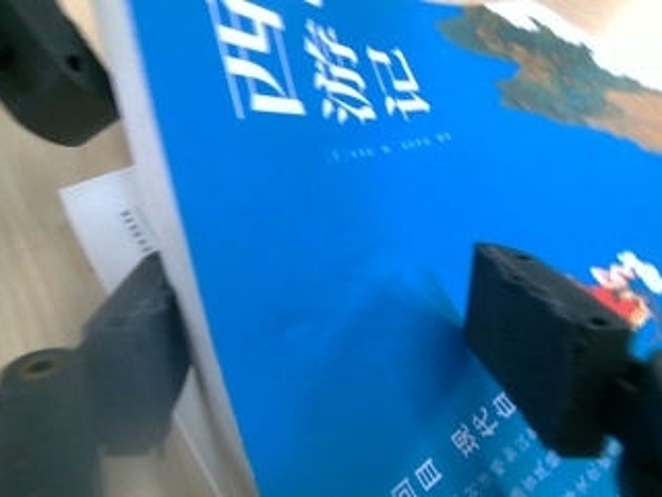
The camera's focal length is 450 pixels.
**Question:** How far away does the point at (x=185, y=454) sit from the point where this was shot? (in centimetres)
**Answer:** 11.4 centimetres

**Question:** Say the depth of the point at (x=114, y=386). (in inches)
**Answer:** 2.5 inches

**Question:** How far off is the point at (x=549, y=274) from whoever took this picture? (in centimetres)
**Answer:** 8.3 centimetres

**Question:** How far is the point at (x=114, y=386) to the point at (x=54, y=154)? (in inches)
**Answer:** 5.7 inches

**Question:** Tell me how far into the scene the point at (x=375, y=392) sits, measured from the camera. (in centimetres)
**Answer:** 10.5 centimetres

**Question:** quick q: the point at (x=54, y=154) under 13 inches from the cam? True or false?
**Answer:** true

